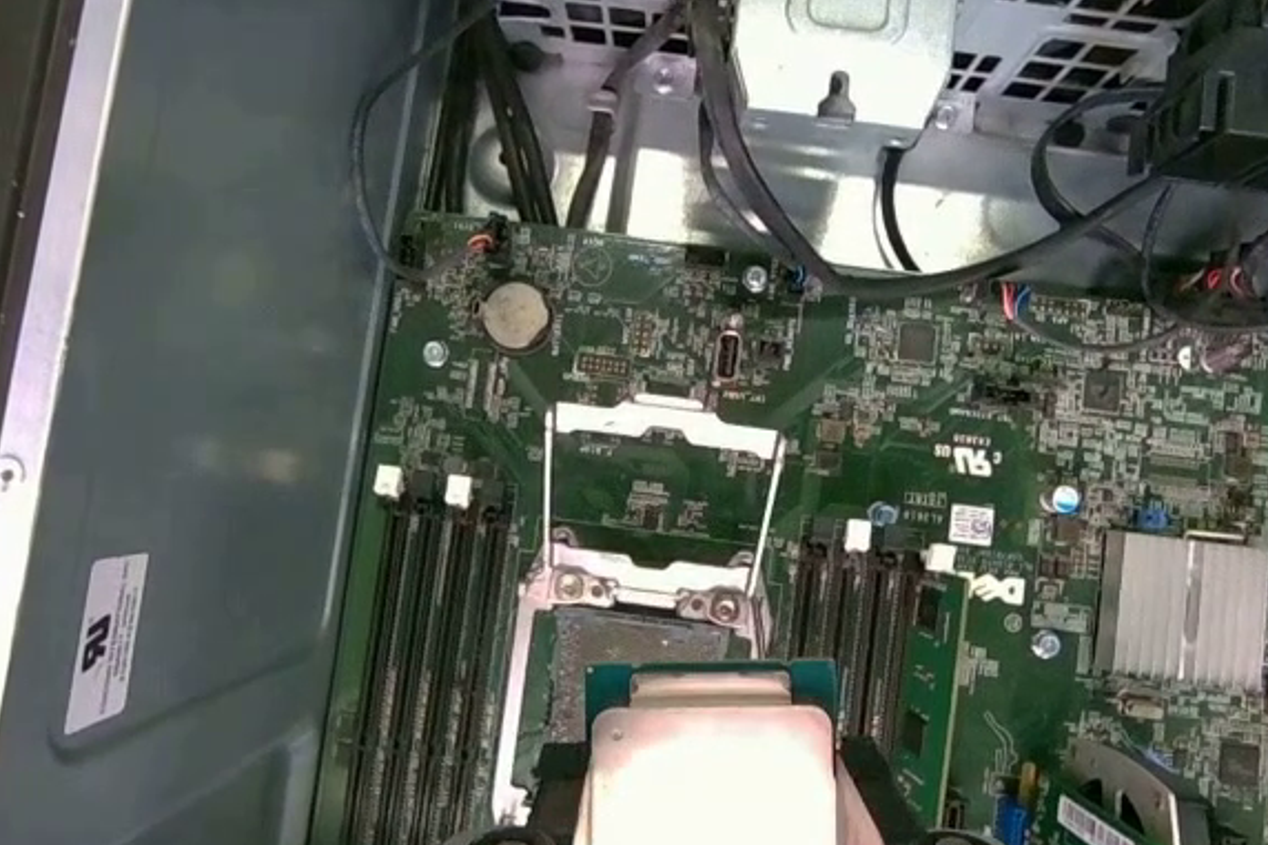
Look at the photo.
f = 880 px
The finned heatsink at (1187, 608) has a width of 4.5 cm.
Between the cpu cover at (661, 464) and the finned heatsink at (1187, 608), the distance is 15.8 cm.
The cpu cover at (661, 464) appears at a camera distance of 26.8 cm.
